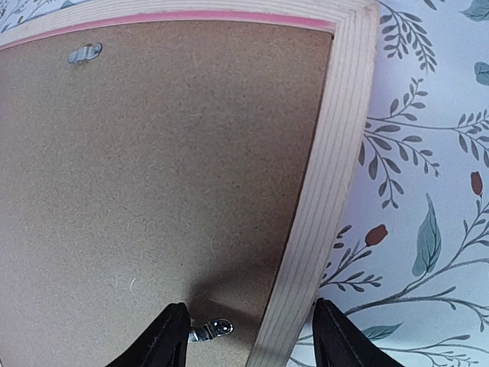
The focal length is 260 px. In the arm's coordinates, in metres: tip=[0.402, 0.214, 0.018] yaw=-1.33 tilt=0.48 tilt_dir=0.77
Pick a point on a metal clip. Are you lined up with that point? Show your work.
Metal clip: pixel (87, 53)
Where the gripper would land: (249, 315)
Error right in the picture ≈ -0.083 m
Error up in the picture ≈ 0.120 m
Picture right, in the arm's axes = (cos(yaw), sin(yaw)) = (cos(-1.33), sin(-1.33)) = (0.238, -0.971)
Picture up, in the arm's axes = (-sin(yaw), cos(yaw)) = (0.971, 0.238)
Move = error right × picture right + error up × picture up = -0.083 × (0.238, -0.971) + 0.120 × (0.971, 0.238) = (0.097, 0.109) m
Goal = tip + move = (0.402, 0.214) + (0.097, 0.109) = (0.499, 0.323) m
Distance to move = √(0.097² + 0.109²) = 0.146 m
Lined up (within 0.02 m)? 0.146 ≥ 0.02, so no
